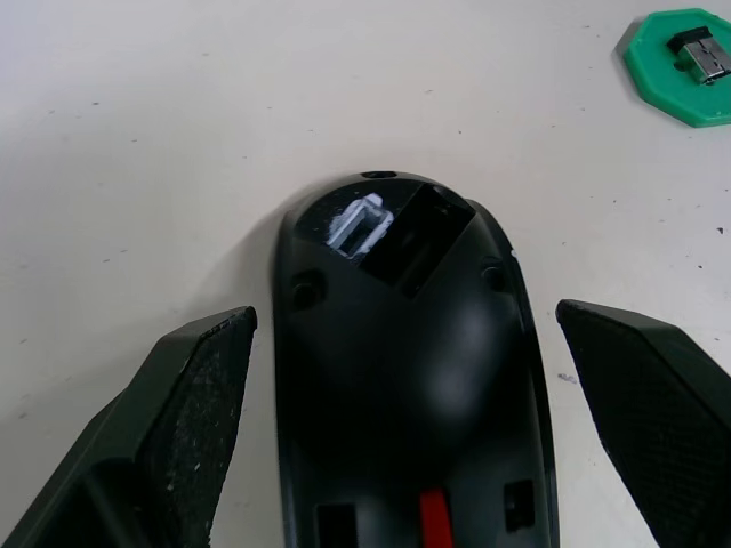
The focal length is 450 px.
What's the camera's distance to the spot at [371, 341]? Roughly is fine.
4 inches
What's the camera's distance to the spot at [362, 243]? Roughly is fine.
4 inches
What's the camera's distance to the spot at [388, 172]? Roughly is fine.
5 inches
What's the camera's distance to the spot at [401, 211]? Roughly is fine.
4 inches
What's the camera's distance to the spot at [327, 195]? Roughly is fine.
4 inches
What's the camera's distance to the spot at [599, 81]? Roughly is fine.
6 inches
